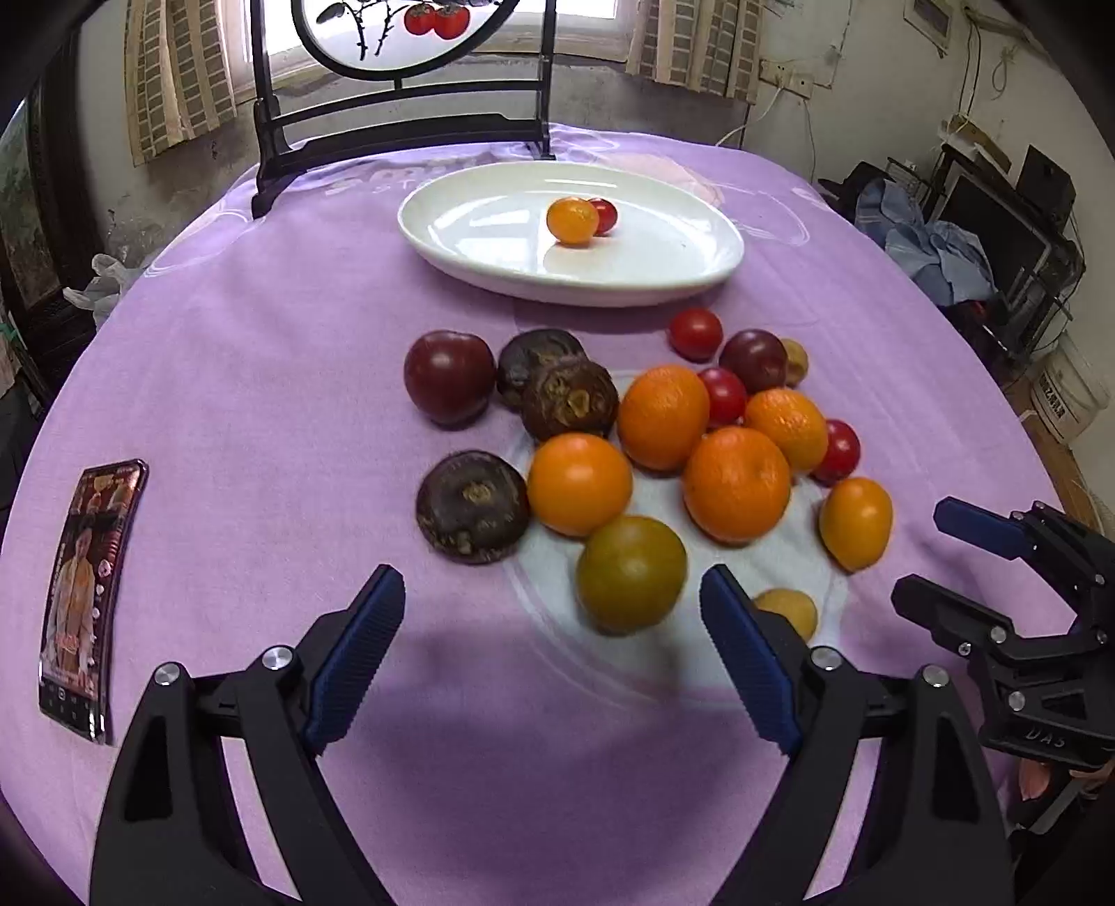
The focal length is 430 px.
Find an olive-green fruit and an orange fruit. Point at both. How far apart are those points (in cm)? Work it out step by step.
Olive-green fruit: at (631, 571), depth ≈ 12.4 cm
Orange fruit: at (572, 219), depth ≈ 25.5 cm
Gap across the image ≈ 19.4 cm
Depth gap = 25.5 - 12.4 = 13.1 cm
Straight-line distance = sqrt(gap across the image^2 + depth gap^2) = sqrt(19.4^2 + 13.1^2) = 23.4 cm
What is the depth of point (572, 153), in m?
0.446
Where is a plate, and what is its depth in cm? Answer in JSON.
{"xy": [704, 257], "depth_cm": 28.8}
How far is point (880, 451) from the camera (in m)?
0.203
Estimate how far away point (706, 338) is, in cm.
21.7
